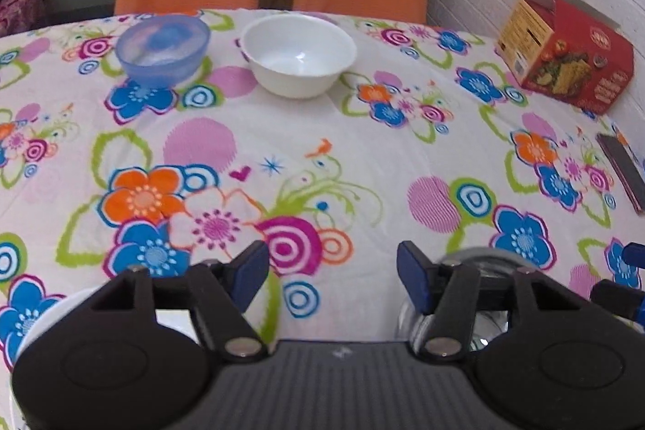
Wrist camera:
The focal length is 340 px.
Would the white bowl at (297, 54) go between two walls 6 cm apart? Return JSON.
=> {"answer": false}
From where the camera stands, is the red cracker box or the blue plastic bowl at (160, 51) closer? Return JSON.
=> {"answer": "blue plastic bowl"}
